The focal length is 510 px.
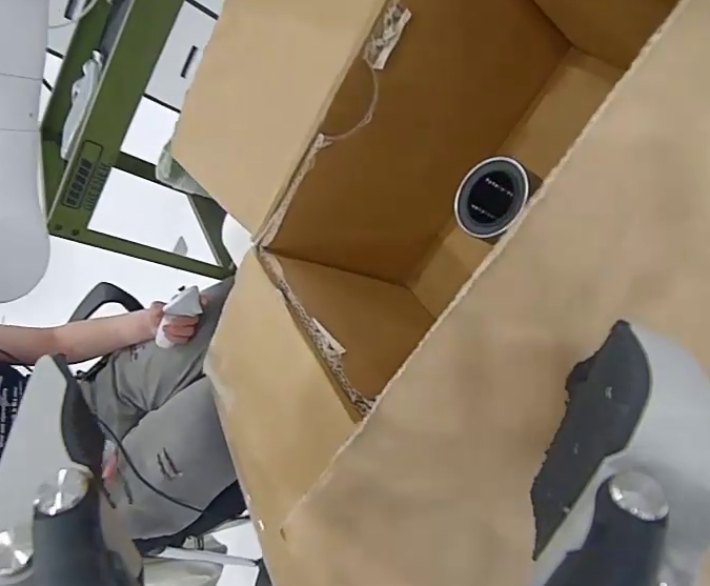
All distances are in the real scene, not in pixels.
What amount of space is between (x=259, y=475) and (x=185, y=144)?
254 mm

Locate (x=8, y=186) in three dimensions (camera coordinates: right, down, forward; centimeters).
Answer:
(-32.0, -9.7, 44.9)

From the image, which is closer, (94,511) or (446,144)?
(94,511)

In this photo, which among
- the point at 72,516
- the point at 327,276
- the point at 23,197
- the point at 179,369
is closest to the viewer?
the point at 72,516

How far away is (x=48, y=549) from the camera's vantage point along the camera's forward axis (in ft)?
0.221

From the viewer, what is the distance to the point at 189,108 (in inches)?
15.21

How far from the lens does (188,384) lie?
860 millimetres

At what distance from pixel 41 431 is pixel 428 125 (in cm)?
32.0

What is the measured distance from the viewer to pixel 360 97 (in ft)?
1.047

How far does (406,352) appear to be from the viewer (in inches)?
13.05

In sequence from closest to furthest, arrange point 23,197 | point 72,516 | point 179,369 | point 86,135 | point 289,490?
point 72,516, point 289,490, point 23,197, point 86,135, point 179,369

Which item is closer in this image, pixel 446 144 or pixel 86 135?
pixel 446 144

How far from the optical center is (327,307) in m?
0.321

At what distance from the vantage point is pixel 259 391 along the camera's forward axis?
32.0 cm

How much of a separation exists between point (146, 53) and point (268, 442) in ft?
1.842

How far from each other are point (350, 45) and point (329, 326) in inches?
6.64

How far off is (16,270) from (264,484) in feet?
1.153

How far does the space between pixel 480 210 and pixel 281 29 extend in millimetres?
177

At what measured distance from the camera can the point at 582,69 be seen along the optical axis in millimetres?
362

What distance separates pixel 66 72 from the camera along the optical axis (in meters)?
0.863

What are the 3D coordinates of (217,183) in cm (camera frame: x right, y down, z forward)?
(-10.4, -8.0, 37.1)

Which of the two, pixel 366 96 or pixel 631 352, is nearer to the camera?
pixel 631 352

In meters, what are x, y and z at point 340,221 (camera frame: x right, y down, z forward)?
(-0.014, -0.051, 0.368)
